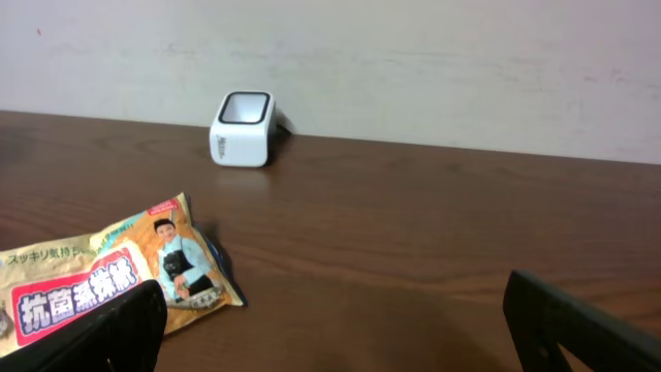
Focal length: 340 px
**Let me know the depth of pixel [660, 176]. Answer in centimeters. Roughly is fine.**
49 centimeters.

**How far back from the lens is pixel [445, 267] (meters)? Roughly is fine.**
0.33 meters.

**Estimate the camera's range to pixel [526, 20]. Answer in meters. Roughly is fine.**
0.47 meters.

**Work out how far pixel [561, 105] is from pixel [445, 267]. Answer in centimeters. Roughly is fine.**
37 centimeters.

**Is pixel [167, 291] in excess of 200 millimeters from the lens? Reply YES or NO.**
YES.

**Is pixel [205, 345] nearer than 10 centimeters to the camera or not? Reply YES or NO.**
NO.

